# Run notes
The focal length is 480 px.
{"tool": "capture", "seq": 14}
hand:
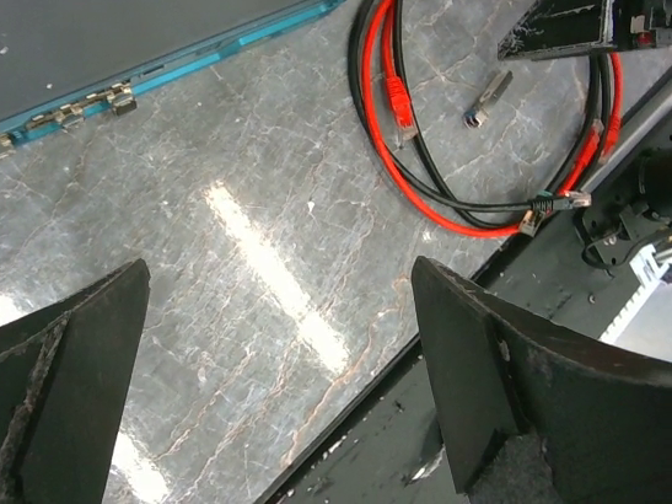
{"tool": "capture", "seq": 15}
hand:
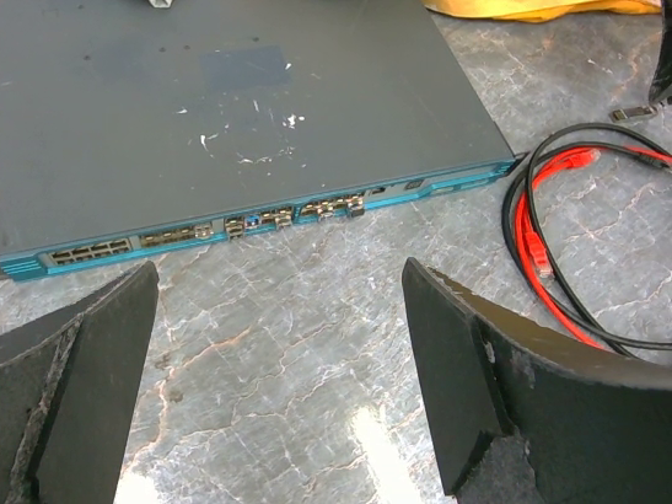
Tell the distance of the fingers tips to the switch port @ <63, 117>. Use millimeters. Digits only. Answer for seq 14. 169
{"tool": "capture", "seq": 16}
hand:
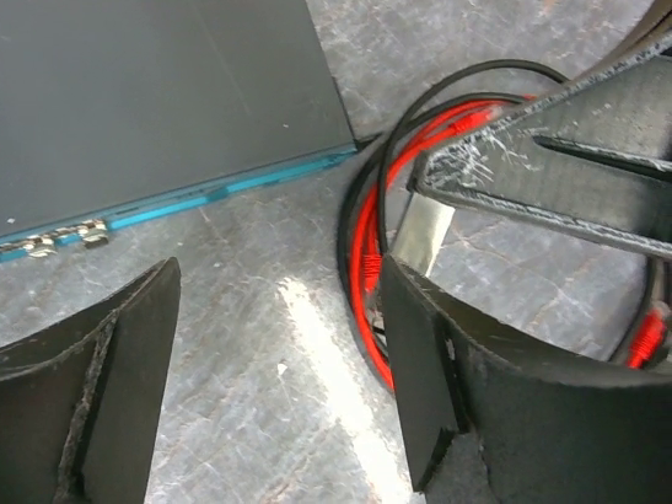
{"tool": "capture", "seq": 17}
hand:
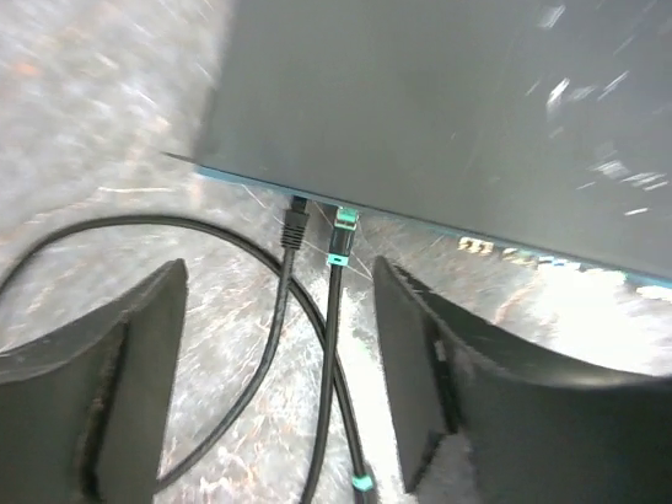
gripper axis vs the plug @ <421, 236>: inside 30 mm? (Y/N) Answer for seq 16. N
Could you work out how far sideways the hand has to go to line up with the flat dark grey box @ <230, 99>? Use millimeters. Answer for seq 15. left by 48
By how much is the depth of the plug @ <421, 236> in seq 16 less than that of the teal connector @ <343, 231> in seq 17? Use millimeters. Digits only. 117
